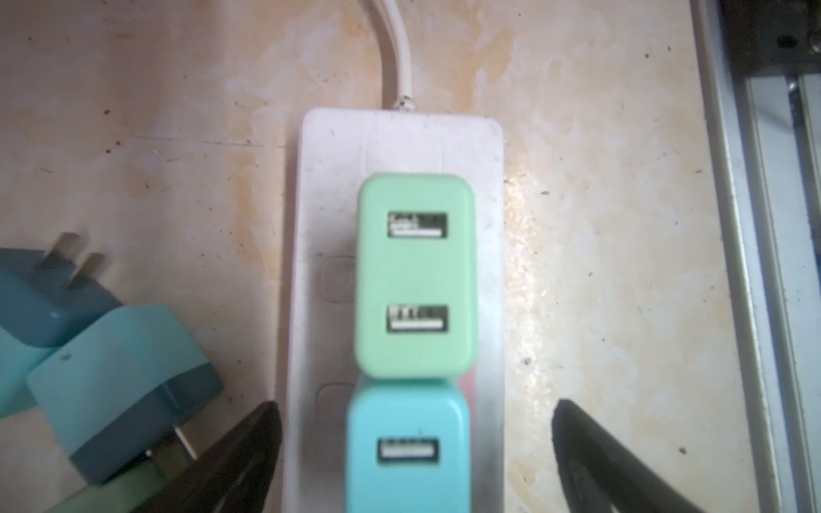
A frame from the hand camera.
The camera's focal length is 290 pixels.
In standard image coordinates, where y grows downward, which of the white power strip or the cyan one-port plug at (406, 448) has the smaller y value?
the white power strip
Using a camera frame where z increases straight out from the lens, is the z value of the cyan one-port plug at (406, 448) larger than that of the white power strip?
no
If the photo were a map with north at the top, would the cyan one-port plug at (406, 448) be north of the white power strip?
no
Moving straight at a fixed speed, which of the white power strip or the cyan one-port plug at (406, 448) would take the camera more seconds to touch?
the white power strip
